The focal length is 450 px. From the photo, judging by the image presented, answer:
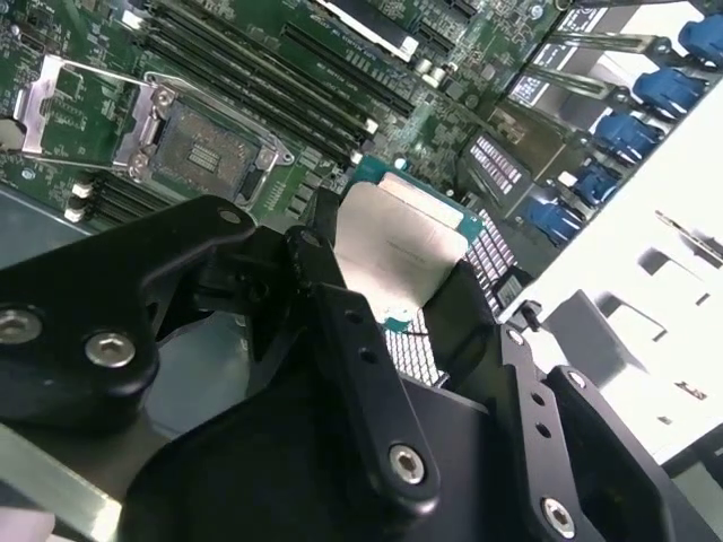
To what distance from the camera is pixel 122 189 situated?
1.010 ft

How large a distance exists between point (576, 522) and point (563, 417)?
0.139 ft

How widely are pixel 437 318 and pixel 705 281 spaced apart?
1.073 feet

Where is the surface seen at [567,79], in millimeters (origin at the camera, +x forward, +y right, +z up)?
(216, 101, 92)

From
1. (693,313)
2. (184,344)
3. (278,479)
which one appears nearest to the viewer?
(278,479)

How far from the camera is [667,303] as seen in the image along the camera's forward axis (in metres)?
0.365

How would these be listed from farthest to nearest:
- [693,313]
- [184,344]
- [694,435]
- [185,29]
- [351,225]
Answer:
[694,435] → [693,313] → [184,344] → [185,29] → [351,225]

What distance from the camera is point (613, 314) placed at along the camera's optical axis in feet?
1.174

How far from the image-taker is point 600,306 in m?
0.368

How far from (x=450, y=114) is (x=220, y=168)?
15.5 cm

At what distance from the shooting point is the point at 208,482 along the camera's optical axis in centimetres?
5.6

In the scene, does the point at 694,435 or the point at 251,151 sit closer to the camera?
the point at 251,151

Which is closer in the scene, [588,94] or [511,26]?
[588,94]

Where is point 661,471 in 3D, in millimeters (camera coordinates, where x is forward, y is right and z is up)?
(90, 62, -41)

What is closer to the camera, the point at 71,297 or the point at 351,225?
the point at 71,297

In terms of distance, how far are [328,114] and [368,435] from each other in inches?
10.01

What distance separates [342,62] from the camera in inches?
10.60

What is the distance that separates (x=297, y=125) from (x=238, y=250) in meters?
0.206

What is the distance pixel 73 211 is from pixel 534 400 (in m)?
0.315

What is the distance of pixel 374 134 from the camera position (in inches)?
11.14

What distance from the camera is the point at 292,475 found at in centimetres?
6.2

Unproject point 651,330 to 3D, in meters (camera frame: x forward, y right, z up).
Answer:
(0.368, 0.242, -0.051)

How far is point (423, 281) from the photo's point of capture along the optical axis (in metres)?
0.148
